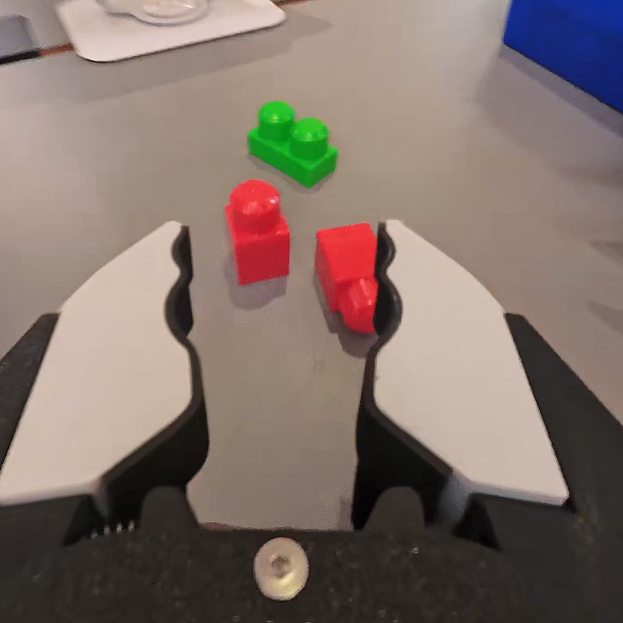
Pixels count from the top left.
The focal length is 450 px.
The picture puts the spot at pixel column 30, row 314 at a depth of 25.0 cm.
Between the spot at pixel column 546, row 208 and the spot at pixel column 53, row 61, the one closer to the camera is the spot at pixel column 546, row 208.
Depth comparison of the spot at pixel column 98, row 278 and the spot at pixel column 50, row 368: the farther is the spot at pixel column 98, row 278.
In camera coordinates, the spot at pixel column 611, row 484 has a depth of 6.7 cm.
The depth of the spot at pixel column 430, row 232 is 29.8 cm.
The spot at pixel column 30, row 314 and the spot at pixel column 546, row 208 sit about 33.9 cm from each other.
